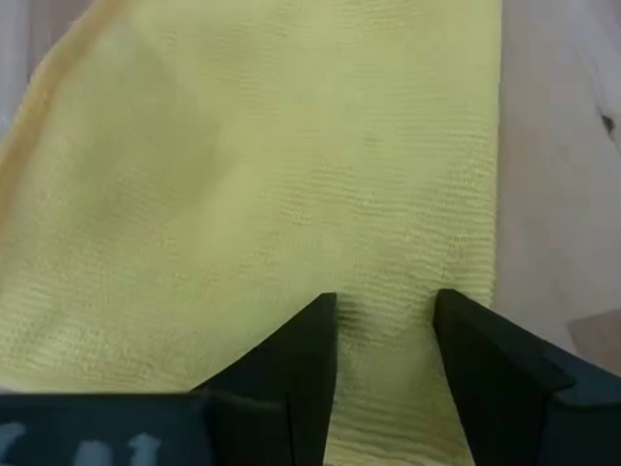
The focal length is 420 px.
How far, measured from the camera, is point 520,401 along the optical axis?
0.061 metres

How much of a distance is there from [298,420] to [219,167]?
9.2 centimetres

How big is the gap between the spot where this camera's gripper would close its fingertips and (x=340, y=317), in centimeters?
1.2

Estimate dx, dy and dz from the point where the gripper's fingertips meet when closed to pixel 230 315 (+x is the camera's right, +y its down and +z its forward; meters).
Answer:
(-0.042, 0.003, 0.012)

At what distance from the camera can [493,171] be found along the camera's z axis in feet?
0.362

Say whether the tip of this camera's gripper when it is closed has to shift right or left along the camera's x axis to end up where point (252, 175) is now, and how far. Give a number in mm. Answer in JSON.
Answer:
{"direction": "left", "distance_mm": 37}

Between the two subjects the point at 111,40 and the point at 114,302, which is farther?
the point at 111,40

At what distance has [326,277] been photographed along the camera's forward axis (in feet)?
0.380

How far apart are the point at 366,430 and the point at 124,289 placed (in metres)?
0.082

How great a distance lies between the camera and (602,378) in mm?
58

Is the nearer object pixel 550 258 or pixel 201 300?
pixel 550 258

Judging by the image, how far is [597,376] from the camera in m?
0.058

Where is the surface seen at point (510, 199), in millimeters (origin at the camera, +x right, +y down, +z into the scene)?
(54, -9, 109)

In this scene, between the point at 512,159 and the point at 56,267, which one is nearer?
the point at 512,159

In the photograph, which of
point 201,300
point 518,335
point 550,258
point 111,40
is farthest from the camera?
point 111,40

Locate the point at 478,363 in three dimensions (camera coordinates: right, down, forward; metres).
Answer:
(0.032, 0.025, 0.077)

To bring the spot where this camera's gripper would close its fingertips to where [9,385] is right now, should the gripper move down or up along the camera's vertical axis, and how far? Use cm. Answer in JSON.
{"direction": "down", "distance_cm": 2.5}

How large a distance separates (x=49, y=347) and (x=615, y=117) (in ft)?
0.574

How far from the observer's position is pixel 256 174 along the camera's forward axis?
0.131 metres

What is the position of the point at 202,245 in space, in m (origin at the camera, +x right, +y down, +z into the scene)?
(-0.032, 0.004, 0.129)

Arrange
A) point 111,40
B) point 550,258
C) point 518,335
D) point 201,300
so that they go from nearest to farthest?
point 518,335 → point 550,258 → point 201,300 → point 111,40

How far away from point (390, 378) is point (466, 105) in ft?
0.261

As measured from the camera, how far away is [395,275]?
0.110 m

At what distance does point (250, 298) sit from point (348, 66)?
7.7cm

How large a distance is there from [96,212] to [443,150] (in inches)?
4.32

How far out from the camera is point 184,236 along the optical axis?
5.18 inches

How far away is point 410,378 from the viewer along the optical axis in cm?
10.3
